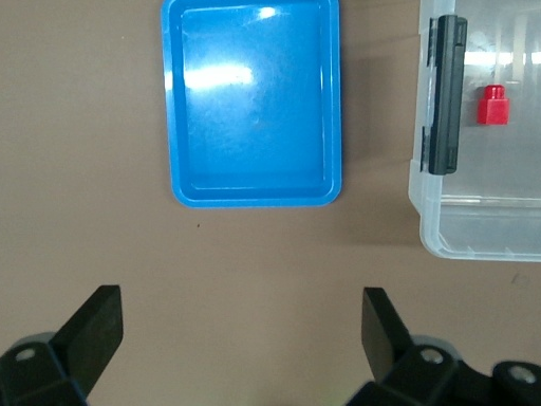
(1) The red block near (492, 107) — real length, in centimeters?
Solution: Roughly 5.7 centimeters
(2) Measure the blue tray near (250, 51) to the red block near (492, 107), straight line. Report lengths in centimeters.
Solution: Roughly 36.2 centimeters
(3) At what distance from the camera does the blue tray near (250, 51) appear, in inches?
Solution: Roughly 24.8 inches
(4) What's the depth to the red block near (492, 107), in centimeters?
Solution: Roughly 58.1 centimeters
